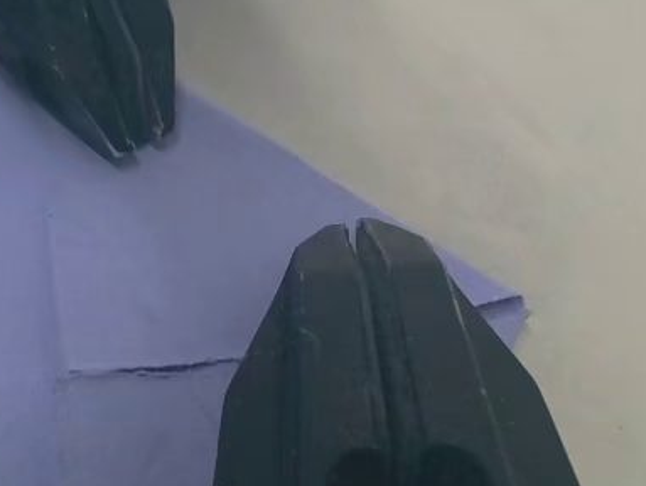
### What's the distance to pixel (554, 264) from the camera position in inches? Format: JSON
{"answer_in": 4.9}

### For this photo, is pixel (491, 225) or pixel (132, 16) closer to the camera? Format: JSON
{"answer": "pixel (132, 16)"}

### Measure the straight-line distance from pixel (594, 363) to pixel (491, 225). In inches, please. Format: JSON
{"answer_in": 1.1}

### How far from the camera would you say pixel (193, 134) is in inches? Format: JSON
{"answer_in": 4.4}

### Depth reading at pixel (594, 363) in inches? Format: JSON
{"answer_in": 4.5}

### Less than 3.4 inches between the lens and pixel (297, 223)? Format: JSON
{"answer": false}

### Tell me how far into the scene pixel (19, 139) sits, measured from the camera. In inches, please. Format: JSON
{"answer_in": 3.9}

